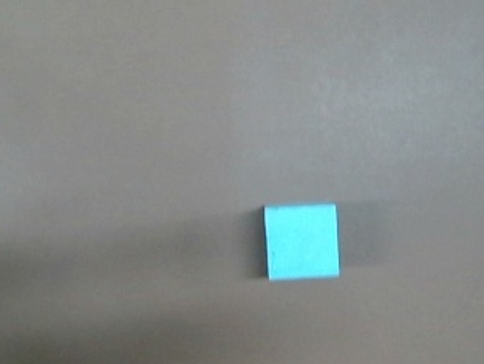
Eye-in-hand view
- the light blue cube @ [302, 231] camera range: 49 cm
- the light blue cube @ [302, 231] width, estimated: 6 cm
